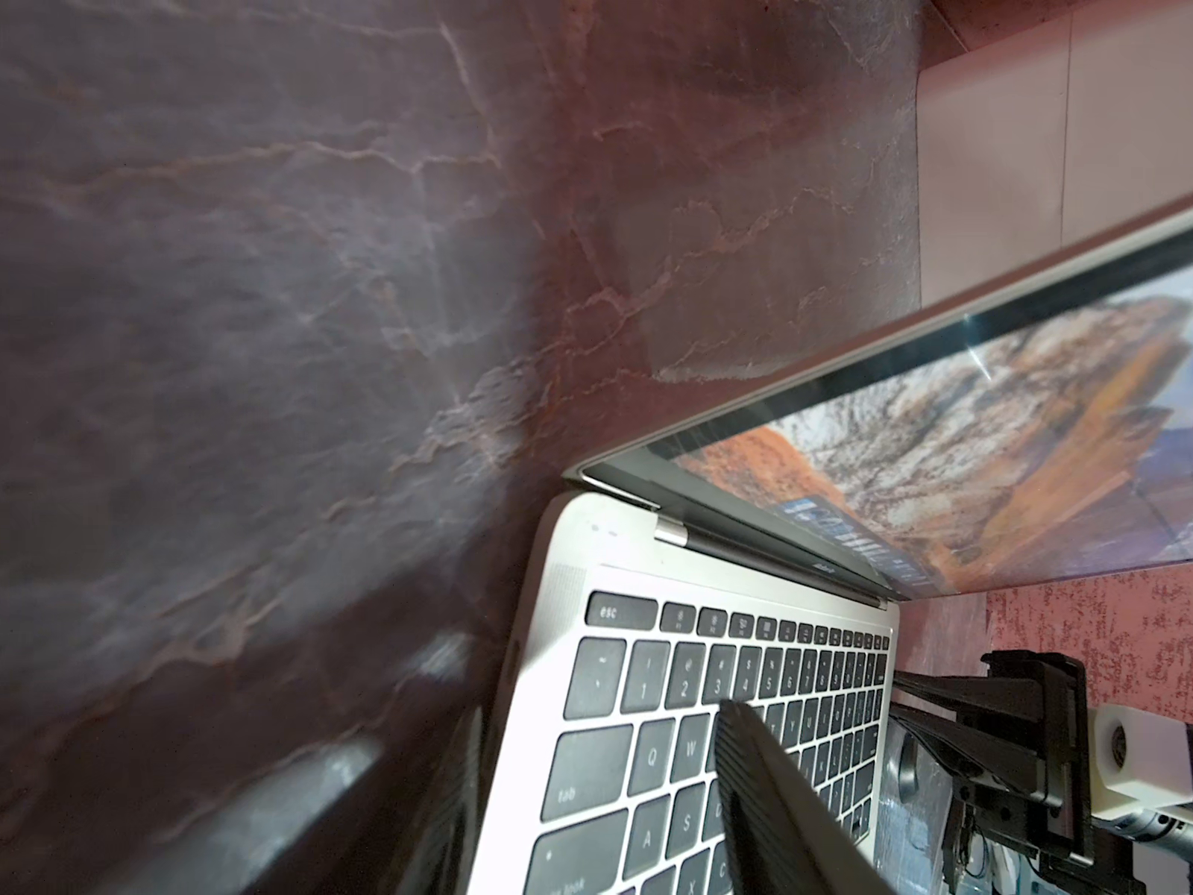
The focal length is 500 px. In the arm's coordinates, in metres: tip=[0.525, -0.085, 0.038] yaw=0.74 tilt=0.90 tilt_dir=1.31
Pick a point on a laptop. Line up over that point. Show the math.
Laptop: at (1080, 424)
Where the gripper would land: (554, 702)
Error right in the picture ≈ 0.058 m
Error up in the picture ≈ 0.054 m
Picture right, in the arm's axes = (cos(yaw), sin(yaw)) = (cos(0.74), sin(0.74)) = (0.738, 0.674)
Picture up, in the arm's axes = (-sin(yaw), cos(yaw)) = (-0.674, 0.738)
Move = error right · picture right + error up · picture up = 0.058 · (0.738, 0.674) + 0.054 · (-0.674, 0.738) = (0.006, 0.079) m
Target = tip + move = (0.525, -0.085) + (0.006, 0.079) = (0.531, -0.006) m
Length of the move = √(0.006² + 0.079²) = 0.079 m
Lined up before the move (within 0.02 m)? 0.079 ≥ 0.02, so no
